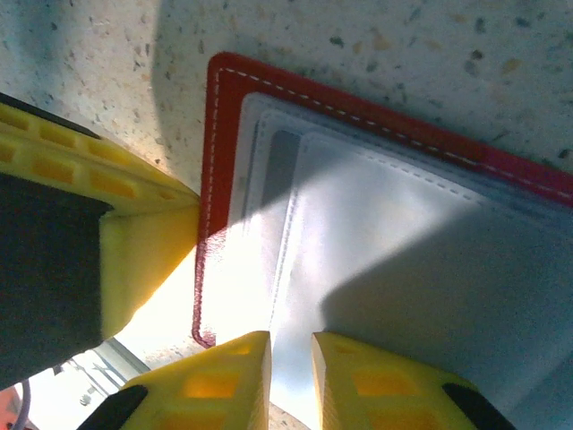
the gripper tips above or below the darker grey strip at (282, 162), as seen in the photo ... below
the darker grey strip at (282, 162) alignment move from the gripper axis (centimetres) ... left by 0.3, up by 5.0
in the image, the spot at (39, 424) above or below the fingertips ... below
